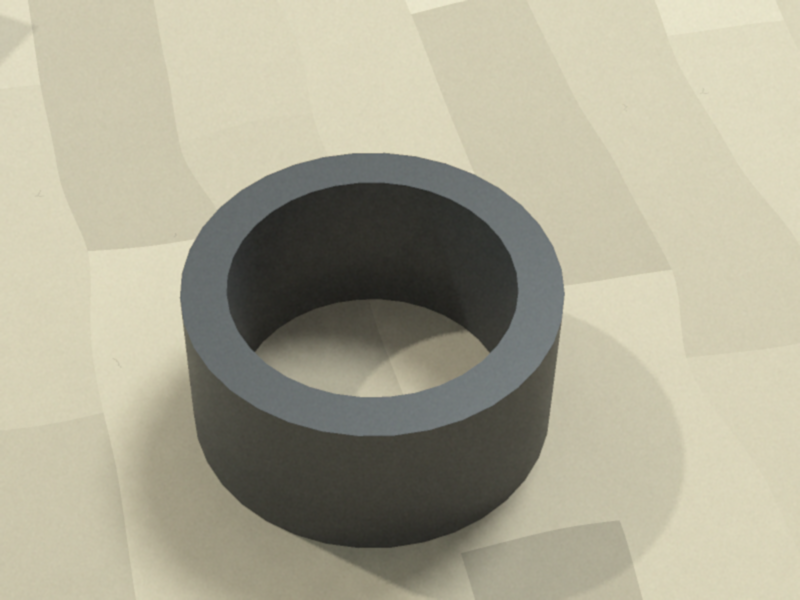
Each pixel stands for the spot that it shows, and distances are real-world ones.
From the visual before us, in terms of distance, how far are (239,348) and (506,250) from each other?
0.254 ft

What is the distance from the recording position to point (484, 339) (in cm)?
49.2

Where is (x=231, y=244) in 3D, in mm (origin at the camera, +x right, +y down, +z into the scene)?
(-45, -15, 453)

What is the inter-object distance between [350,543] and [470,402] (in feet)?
0.18

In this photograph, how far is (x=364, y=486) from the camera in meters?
0.43

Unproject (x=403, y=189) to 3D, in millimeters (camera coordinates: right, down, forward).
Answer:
(1, -30, 471)

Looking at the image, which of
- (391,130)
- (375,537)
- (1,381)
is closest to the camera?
(375,537)

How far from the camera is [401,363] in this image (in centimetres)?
48.9

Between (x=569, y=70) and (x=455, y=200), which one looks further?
(x=569, y=70)

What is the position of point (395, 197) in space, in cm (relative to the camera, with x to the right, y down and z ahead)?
(-0.1, -2.8, 47.4)

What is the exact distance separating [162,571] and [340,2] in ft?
0.79

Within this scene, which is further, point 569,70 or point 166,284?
point 569,70

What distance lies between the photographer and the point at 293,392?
42.0 centimetres

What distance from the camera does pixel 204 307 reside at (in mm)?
438

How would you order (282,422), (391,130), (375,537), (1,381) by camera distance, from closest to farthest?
(282,422), (375,537), (1,381), (391,130)

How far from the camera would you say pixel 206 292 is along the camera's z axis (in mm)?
442

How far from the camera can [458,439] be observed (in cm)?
42.0

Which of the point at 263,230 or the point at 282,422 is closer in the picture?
the point at 282,422

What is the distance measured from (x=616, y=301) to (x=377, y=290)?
0.233 ft

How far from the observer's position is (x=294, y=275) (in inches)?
19.18

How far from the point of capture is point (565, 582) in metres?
0.44

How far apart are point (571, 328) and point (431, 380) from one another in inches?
1.81

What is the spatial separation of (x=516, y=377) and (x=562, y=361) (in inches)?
2.72
